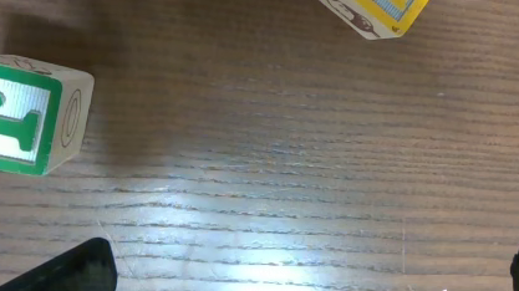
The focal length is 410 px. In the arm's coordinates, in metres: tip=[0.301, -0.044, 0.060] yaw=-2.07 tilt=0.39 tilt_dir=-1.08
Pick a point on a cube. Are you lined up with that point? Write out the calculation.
Cube: pixel (13, 98)
Going straight down, the gripper lands at: (268, 179)
Error right in the image ~ -0.076 m
Error up in the image ~ 0.036 m
Image right, in the arm's axes = (cos(yaw), sin(yaw)) = (cos(-2.07), sin(-2.07)) = (-0.479, -0.878)
Image up, in the arm's axes = (-sin(yaw), cos(yaw)) = (0.878, -0.479)
Move = error right * image right + error up * image up = -0.076 * (-0.479, -0.878) + 0.036 * (0.878, -0.479) = (0.068, 0.049) m
Target = tip + move = (0.301, -0.044) + (0.068, 0.049) = (0.369, 0.005) m
Length of the move = sqrt(0.068**2 + 0.049**2) = 0.084 m
Lined up (within 0.02 m)? 0.084 >= 0.02, so no
